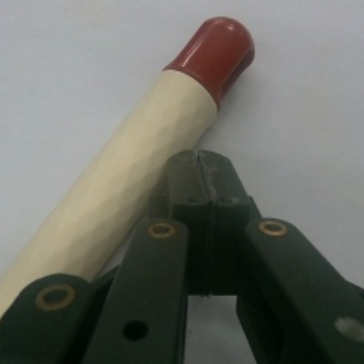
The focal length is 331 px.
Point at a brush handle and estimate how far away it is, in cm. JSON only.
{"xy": [115, 182], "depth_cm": 9.4}
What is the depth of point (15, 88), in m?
0.131
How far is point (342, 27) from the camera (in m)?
0.134
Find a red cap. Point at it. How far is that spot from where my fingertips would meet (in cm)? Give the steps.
Where the fingertips would meet: at (198, 201), depth ≈ 11.2 cm
Red cap: at (216, 49), depth ≈ 11.2 cm
Ahead = object depth - fingertip depth = 11.2 - 11.2 = 0.0 cm
Right of the fingertips ≈ 0.6 cm
Down from the fingertips ≈ -5.2 cm
Total distance = √(ahead² + right² + down²) = √(0.0² + 0.6² + (-5.2)²) = 5.2 cm
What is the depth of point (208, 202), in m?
0.077
